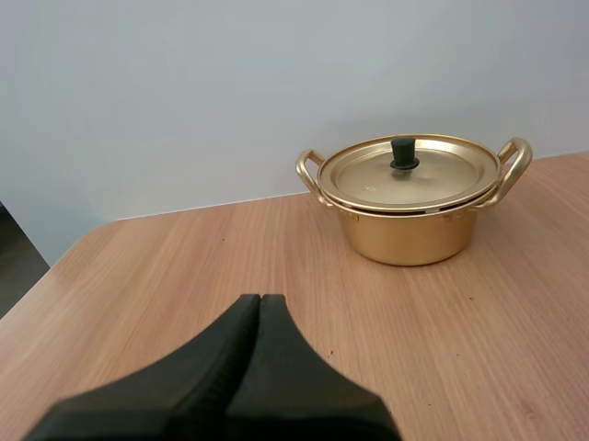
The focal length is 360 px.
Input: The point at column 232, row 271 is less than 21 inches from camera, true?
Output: Yep.
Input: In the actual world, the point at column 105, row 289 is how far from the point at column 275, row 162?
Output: 10 inches.
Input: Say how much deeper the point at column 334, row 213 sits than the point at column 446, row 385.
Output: 8 inches.
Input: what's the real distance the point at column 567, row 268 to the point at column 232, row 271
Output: 12 inches.
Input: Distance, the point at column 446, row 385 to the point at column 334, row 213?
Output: 10 inches.
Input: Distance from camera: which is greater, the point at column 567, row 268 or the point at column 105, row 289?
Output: The point at column 105, row 289.
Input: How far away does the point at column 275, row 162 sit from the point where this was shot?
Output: 19 inches.
